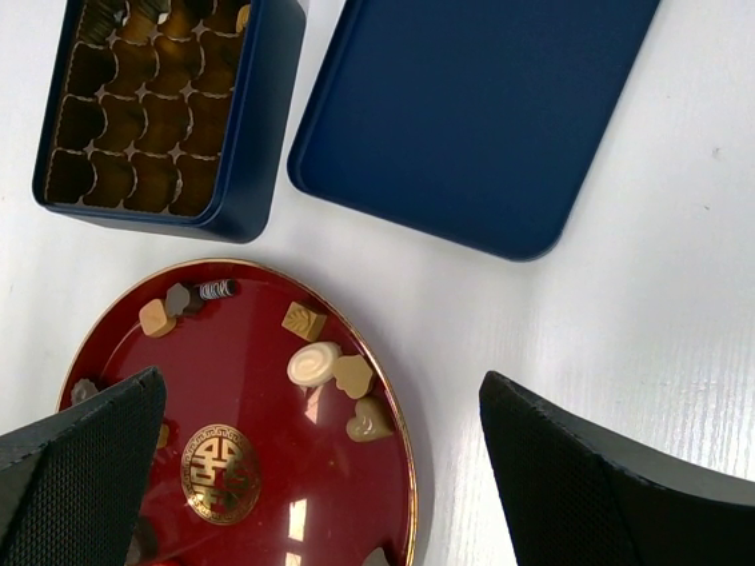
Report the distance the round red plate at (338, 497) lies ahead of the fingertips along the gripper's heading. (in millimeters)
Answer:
44 mm
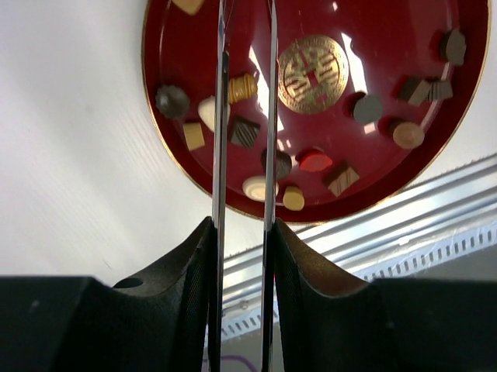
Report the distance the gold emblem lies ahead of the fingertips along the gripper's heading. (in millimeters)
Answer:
181 mm
